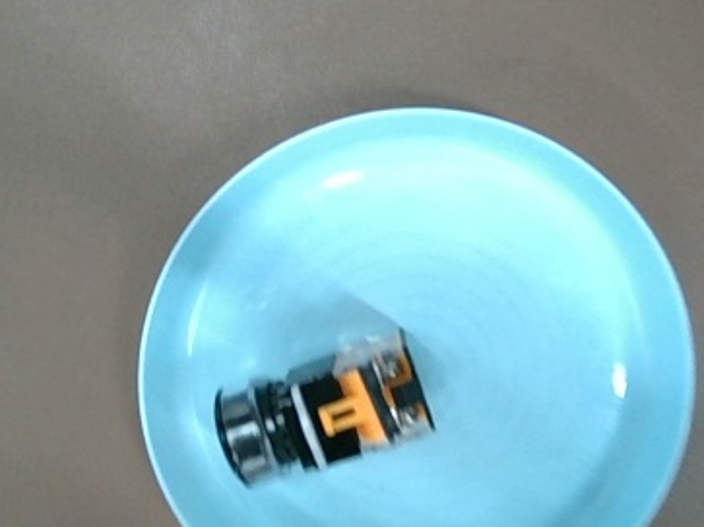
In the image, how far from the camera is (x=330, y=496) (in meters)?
0.27

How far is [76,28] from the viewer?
26.0 centimetres

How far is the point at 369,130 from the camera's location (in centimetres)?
24.9

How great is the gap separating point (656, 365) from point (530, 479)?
0.06 m

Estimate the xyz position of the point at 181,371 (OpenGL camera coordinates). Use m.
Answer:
(-0.059, -0.037, -0.261)

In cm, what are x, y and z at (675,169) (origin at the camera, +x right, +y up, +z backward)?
(11.4, 3.3, -26.3)

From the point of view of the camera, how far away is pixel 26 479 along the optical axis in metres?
0.28

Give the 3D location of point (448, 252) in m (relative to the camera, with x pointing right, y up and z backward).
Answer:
(0.034, 0.004, -0.262)

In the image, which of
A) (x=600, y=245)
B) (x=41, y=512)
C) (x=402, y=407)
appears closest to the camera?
(x=402, y=407)

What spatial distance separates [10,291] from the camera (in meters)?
0.27

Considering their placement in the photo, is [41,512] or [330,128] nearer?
[330,128]

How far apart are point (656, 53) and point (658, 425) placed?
5.06 inches

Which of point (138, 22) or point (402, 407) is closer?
point (402, 407)

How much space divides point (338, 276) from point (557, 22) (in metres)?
0.12

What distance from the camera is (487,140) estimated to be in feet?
0.82

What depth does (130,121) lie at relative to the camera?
26.3 cm

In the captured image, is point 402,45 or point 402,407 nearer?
point 402,407

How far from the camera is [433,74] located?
260mm

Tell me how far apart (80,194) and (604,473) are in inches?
8.29

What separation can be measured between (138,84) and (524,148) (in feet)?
0.43

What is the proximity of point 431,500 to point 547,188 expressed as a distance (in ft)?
0.39

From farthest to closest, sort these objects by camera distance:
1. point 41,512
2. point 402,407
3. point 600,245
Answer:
point 41,512
point 600,245
point 402,407

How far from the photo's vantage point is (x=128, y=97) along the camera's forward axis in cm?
26.2
